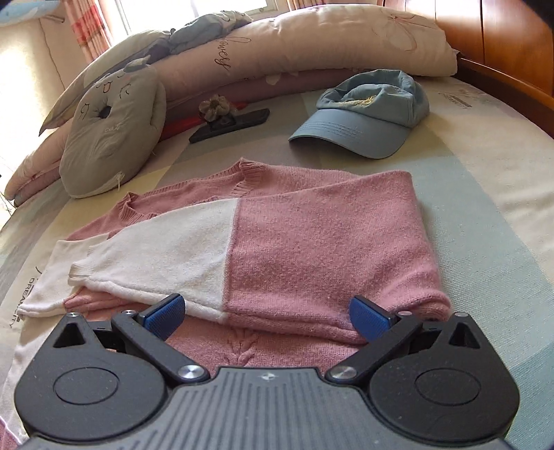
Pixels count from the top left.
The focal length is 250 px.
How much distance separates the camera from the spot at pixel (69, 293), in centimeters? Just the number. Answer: 23.4
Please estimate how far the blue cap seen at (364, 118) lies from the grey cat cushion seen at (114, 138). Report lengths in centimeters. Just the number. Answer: 43.9
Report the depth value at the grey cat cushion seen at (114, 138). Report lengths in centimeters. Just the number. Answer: 41.2
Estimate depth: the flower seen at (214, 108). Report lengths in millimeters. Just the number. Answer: 445
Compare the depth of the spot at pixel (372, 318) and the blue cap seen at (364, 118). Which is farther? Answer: blue cap seen at (364, 118)
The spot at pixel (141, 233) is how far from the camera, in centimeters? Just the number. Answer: 24.9
